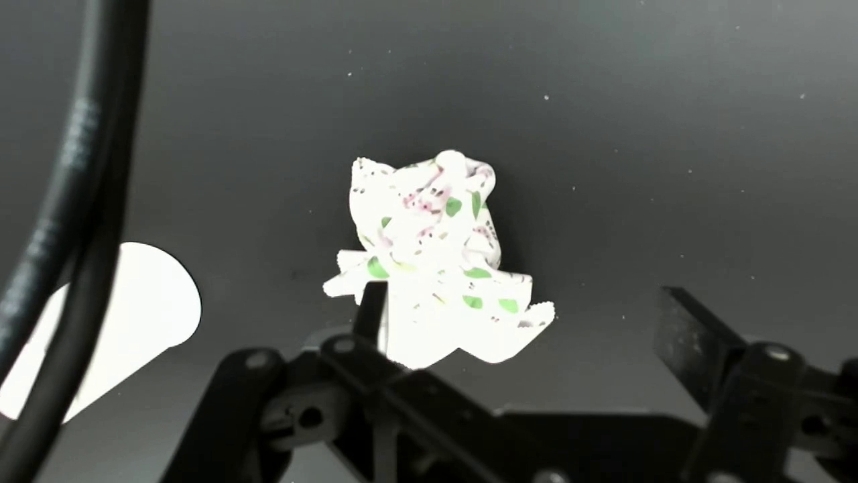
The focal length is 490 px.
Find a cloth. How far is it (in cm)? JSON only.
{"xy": [421, 217], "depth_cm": 29.5}
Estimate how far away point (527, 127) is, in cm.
30.5
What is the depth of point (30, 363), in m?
0.27
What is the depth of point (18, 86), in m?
0.33
